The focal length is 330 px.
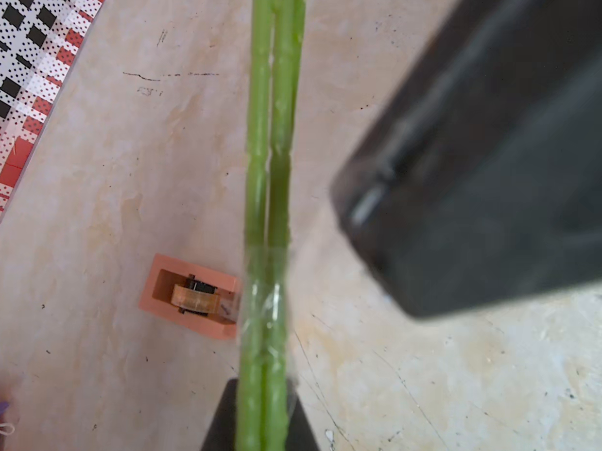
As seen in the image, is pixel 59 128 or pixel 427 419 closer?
pixel 427 419

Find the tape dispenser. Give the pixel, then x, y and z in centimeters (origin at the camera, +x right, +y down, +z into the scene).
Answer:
[189,297], at (-8.3, 5.0, 23.4)

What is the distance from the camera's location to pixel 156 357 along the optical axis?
0.970 feet

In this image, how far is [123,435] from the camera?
0.285m

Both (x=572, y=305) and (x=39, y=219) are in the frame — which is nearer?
(x=572, y=305)

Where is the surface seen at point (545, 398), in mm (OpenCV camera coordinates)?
(153, 103, 237)

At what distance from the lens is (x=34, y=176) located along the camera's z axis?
385 millimetres

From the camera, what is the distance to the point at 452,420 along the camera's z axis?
24.3cm

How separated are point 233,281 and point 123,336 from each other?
0.157 meters

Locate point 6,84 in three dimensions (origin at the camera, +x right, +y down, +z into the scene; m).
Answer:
(-0.398, -0.179, 0.384)

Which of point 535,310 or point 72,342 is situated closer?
point 535,310

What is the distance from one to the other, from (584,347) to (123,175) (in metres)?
0.419

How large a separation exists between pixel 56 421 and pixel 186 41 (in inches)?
16.29

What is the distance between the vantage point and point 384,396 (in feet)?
0.831

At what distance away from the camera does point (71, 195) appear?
36.3 cm

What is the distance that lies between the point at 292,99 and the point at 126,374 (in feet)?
1.066

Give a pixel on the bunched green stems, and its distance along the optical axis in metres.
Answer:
[272, 124], 0.064 metres

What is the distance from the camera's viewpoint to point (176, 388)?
285mm

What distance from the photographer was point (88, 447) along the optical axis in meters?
0.289
